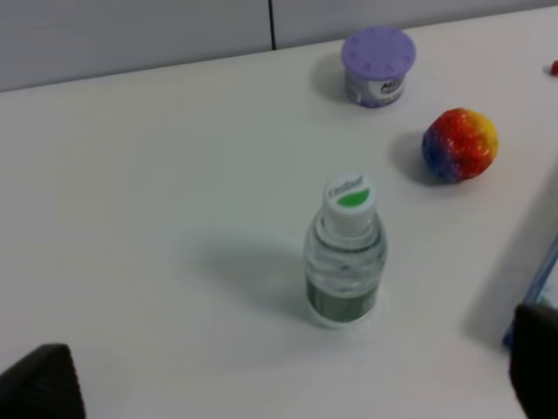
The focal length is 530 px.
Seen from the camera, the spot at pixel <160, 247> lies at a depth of 50.9 centimeters.
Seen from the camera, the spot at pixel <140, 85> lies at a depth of 63.7 centimeters.
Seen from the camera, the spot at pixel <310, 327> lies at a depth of 45.5 centimeters.
